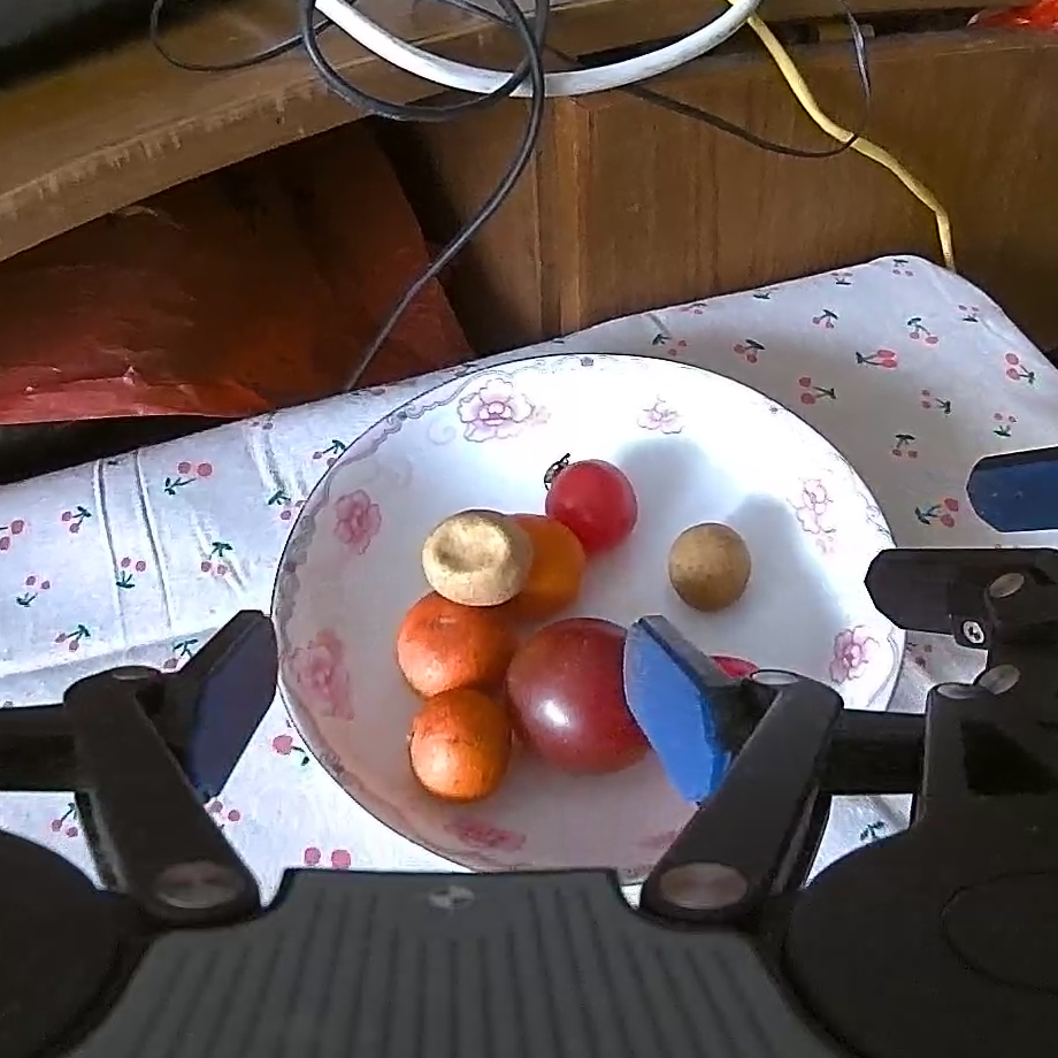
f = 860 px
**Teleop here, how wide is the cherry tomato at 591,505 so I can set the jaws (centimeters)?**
I'd put it at 3.0 centimeters.

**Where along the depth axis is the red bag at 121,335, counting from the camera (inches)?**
Estimated at 12.5 inches.

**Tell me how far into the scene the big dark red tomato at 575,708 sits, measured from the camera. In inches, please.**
7.8 inches.

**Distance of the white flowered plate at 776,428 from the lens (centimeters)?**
Approximately 26.6 centimeters.

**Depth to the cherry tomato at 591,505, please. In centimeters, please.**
Close to 26.0 centimeters.

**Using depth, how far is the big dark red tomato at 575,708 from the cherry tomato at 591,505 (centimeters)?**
I'd say 7.7 centimeters.

